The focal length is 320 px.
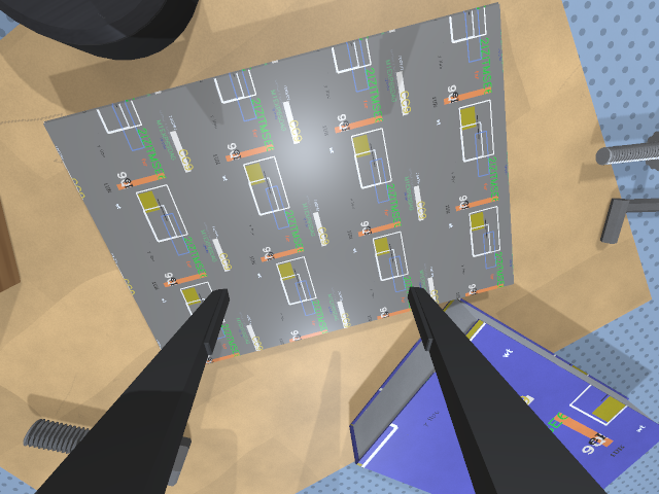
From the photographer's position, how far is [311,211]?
6.56 inches

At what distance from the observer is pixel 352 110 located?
0.499ft

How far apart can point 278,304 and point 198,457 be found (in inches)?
6.18

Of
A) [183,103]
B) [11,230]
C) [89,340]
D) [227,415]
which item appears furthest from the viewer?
[227,415]

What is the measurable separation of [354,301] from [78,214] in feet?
0.533

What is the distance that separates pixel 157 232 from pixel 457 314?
18.3 centimetres

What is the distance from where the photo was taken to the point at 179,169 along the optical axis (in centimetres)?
15.4

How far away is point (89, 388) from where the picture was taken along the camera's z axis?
0.700ft

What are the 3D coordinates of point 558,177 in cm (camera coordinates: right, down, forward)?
(13.9, -4.2, 19.2)

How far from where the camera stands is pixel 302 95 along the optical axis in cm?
14.8

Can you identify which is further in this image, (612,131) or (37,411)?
(37,411)

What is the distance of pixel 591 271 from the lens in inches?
8.50

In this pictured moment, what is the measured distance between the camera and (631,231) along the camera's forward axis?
0.685ft

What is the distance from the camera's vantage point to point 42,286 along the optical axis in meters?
0.188

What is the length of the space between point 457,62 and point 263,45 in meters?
0.095

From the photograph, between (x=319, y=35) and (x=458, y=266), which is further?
(x=458, y=266)

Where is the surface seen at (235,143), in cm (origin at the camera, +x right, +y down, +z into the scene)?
(-4.5, -5.0, 15.3)
